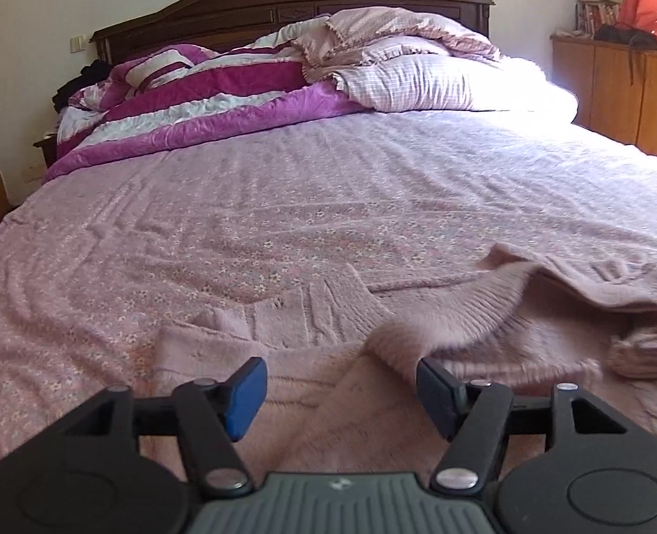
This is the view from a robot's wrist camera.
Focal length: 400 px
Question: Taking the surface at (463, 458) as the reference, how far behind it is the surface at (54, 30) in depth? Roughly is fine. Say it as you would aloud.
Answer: fifty-six inches

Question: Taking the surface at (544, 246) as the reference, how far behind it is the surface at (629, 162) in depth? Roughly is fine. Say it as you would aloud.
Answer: twelve inches

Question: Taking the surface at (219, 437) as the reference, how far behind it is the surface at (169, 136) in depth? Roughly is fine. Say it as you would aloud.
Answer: thirty-eight inches

